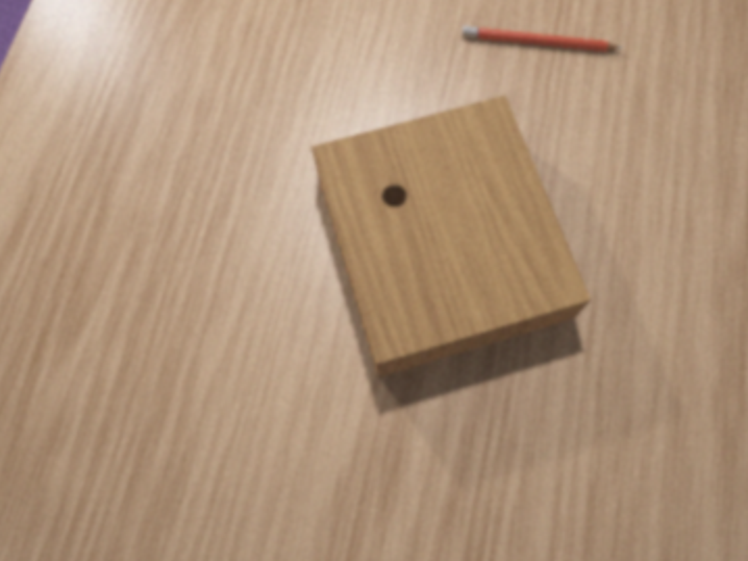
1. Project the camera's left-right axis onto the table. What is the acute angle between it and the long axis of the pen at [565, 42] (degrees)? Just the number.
8
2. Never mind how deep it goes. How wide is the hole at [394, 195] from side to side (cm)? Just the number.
1.8
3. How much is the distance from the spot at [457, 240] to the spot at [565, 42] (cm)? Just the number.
21.4
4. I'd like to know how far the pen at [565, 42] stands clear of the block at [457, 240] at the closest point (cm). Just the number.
7.9
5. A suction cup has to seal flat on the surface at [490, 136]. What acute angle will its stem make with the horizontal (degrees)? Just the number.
90
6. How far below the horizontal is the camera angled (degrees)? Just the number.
70
